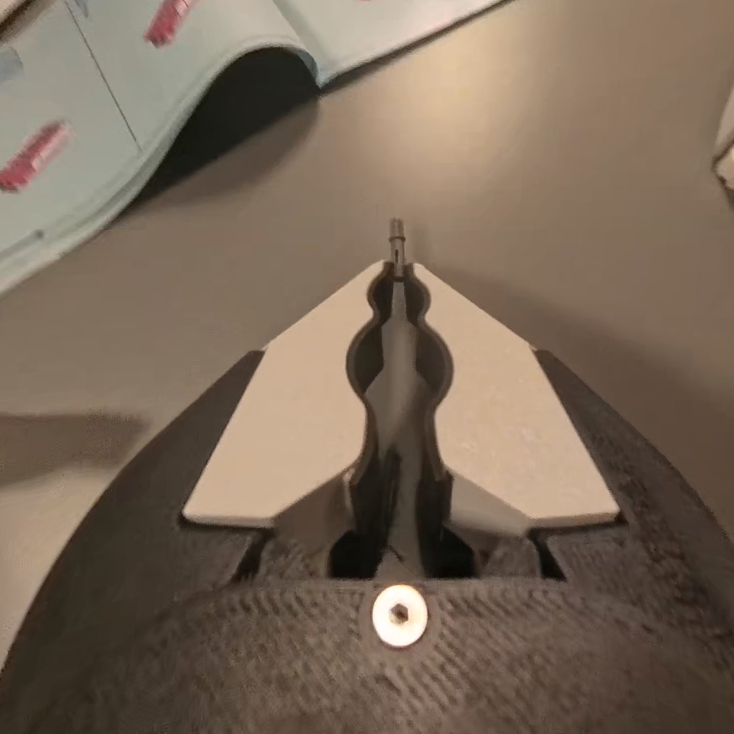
- the spot at <157, 532> depth (from camera) (centimetres): 7
- the spot at <160, 437> vs the spot at <250, 290> farther: spot at <250, 290>
- lens-to-spot at <543, 336> distance (centimetres): 15
